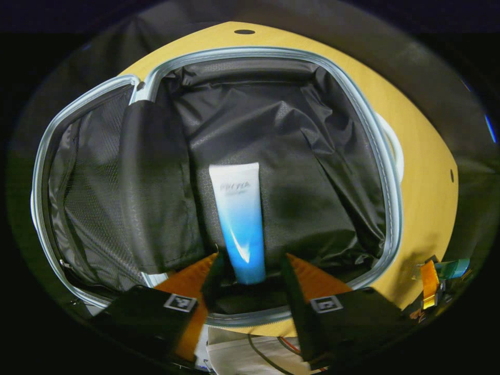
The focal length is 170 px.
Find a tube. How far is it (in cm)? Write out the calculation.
Location: (236, 186)
Edges: (220, 225), (261, 222)
Apparent span = √((261 - 220)² + (225 - 222)²) = 41 px
Actual span ≈ 3.6 cm
Distance from the camera = focal length · actual span / apparent span = 170 · 3.6 / 41 = 14.9 cm
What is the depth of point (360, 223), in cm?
16.3
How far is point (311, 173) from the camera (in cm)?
18.1
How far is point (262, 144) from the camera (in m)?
0.178
